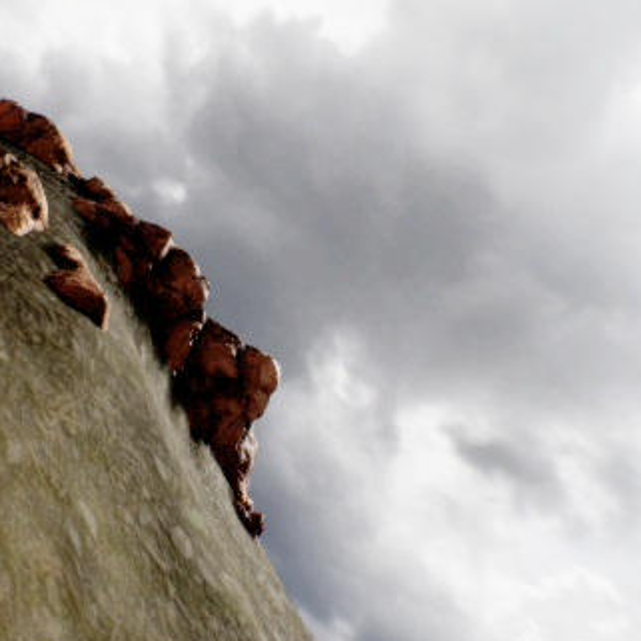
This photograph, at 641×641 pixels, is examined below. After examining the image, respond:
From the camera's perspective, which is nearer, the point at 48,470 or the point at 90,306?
the point at 48,470

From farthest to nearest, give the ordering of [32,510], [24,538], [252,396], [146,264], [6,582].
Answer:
1. [252,396]
2. [146,264]
3. [32,510]
4. [24,538]
5. [6,582]

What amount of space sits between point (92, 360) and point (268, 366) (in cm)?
2336

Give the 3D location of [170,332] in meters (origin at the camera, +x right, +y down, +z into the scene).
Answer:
(-9.08, 0.63, 36.69)

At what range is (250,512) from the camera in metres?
43.7

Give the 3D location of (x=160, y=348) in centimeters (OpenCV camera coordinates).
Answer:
(-945, 154, 3586)

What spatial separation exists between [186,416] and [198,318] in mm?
5904

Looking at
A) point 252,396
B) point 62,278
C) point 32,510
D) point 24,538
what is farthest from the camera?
point 252,396

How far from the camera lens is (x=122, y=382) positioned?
25373mm

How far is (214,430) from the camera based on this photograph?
43.7m

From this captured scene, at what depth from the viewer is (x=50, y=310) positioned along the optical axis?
22.6 m

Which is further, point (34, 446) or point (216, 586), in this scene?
point (216, 586)

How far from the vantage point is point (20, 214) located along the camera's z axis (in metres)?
26.6

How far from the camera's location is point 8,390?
55.1ft

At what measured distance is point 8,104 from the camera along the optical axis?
1599 inches

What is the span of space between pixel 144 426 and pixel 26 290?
23.9ft

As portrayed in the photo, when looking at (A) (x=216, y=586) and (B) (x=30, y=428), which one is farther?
(A) (x=216, y=586)

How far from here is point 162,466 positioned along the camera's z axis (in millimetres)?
24976

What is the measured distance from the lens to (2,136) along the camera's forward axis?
37.1 meters

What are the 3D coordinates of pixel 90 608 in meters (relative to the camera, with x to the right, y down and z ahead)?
(-5.54, 6.76, 14.84)

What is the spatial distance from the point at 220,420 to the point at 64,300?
70.0 ft

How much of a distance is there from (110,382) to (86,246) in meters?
11.1

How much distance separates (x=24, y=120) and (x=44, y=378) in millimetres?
26526
